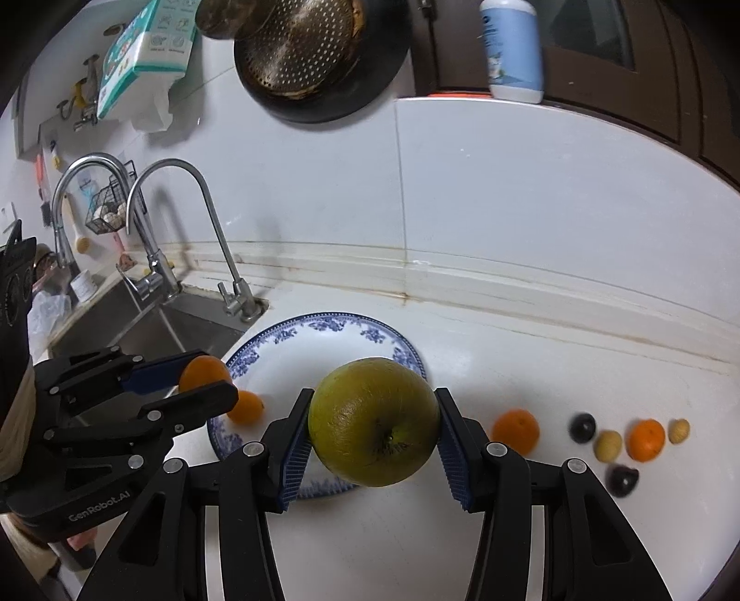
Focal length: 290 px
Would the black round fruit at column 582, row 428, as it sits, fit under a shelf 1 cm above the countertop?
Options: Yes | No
No
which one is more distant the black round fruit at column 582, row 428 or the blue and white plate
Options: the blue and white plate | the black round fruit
the blue and white plate
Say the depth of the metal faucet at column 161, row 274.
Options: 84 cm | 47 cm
47 cm
